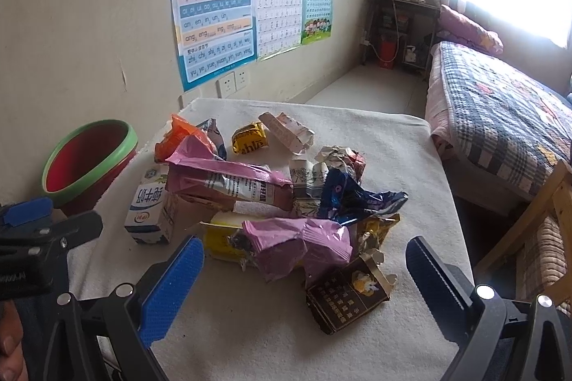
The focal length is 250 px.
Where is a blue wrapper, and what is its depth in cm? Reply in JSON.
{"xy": [345, 203], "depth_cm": 25.0}
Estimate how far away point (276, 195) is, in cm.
28.3
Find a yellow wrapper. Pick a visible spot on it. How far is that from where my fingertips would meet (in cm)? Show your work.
Where the fingertips would meet: pixel (306, 238), depth: about 12.9 cm
Yellow wrapper: pixel (250, 136), depth: about 38.3 cm
Forward = object depth - fingertip depth = 38.3 - 12.9 = 25.4 cm
Right of the fingertips: about -8.5 cm
Down from the fingertips: about -8.8 cm
Straight-line distance = sqrt(forward^2 + right^2 + down^2) = sqrt(25.4^2 + (-8.5)^2 + (-8.8)^2) = 28.2 cm
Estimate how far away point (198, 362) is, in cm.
16.4
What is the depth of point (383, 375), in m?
0.16
